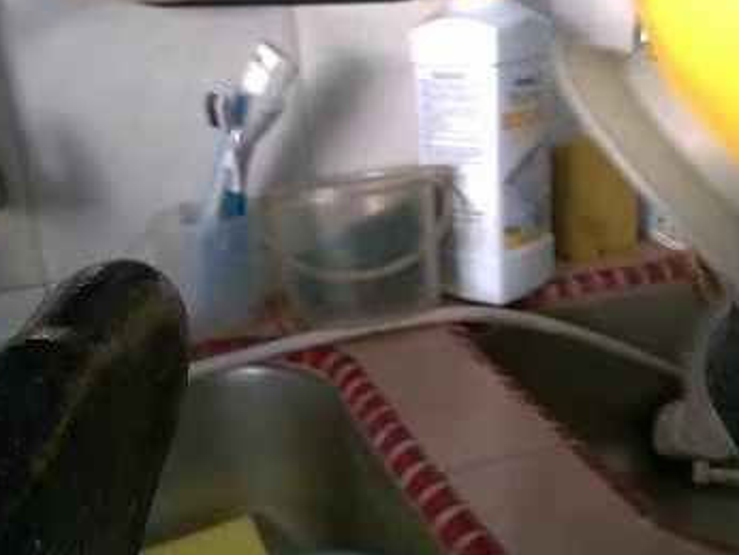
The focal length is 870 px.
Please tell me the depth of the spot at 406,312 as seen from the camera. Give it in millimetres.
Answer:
The spot at 406,312 lies at roughly 536 mm from the camera.
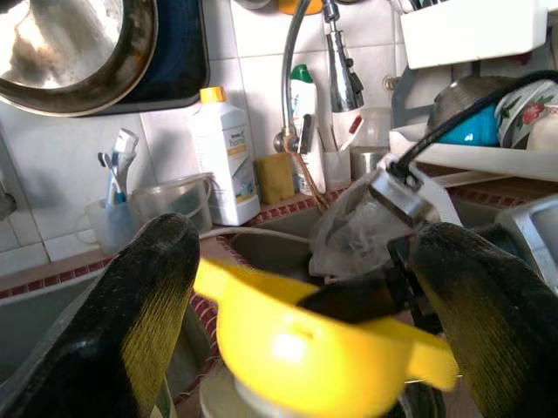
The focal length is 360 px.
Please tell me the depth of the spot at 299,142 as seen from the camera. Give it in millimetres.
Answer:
The spot at 299,142 lies at roughly 629 mm from the camera.
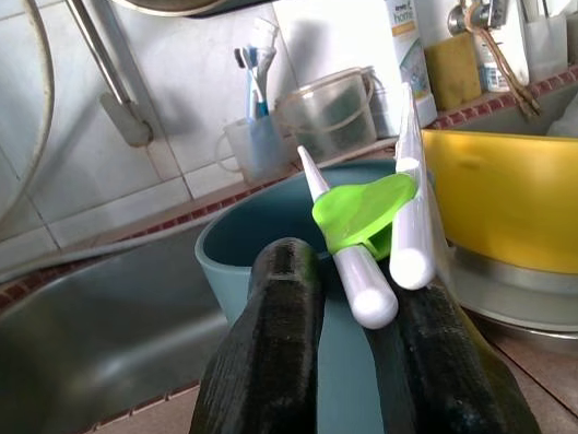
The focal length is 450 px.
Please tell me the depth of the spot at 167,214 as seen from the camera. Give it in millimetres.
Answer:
The spot at 167,214 lies at roughly 573 mm from the camera.
